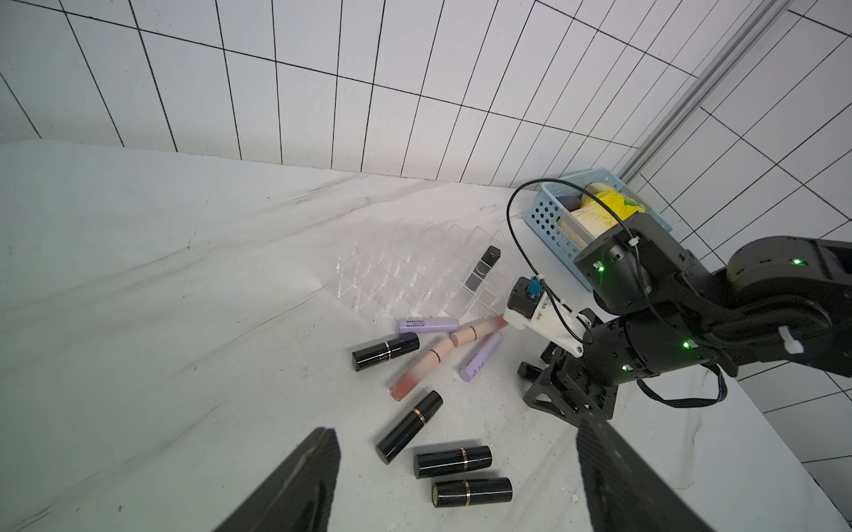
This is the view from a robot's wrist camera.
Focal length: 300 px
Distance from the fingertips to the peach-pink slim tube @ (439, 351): 27 centimeters.
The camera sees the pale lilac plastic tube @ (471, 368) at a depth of 36 centimeters.
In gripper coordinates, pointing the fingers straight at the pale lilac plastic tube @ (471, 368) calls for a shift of 4 centimeters right and 18 centimeters down.
